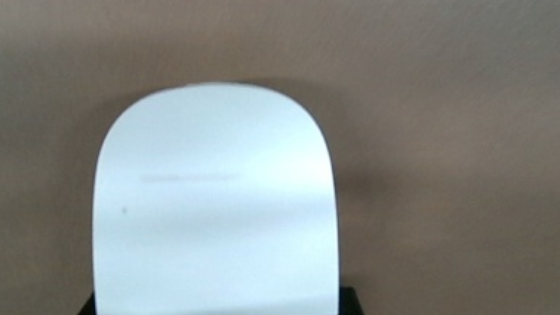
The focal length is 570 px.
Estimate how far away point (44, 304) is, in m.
0.164
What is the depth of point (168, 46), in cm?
15.2
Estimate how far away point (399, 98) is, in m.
0.157
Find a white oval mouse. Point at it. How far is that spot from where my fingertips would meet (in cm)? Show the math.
Where the fingertips would meet: at (224, 314), depth ≈ 16.4 cm
White oval mouse: at (218, 276), depth ≈ 13.9 cm
Forward = object depth - fingertip depth = 13.9 - 16.4 = -2.5 cm
Right of the fingertips ≈ 0.0 cm
Down from the fingertips ≈ -1.9 cm
Total distance = √(forward² + right² + down²) = √((-2.5)² + 0.0² + (-1.9)²) = 3.1 cm
